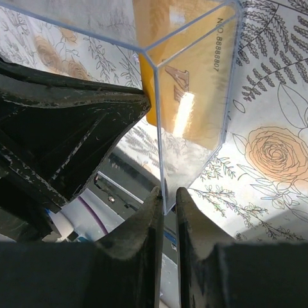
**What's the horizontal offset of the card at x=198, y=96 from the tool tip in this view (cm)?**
right: 1.6cm

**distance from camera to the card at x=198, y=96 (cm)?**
15.6cm

